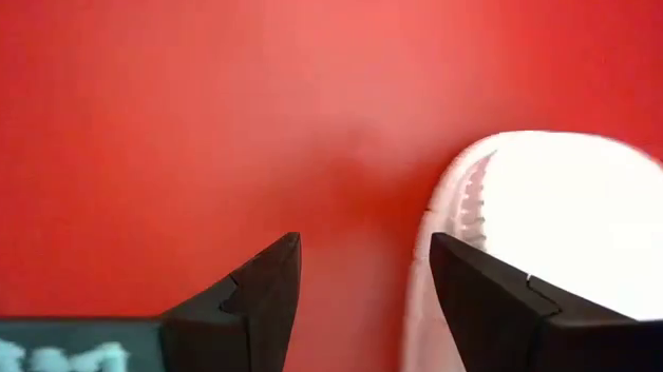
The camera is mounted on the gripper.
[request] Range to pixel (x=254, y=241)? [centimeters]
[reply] 13.4
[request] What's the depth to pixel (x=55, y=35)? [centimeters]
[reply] 13.1
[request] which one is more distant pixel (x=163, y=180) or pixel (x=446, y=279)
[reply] pixel (x=163, y=180)
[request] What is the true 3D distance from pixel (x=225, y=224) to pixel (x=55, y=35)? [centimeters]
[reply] 9.8
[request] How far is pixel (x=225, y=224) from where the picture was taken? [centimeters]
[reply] 13.2
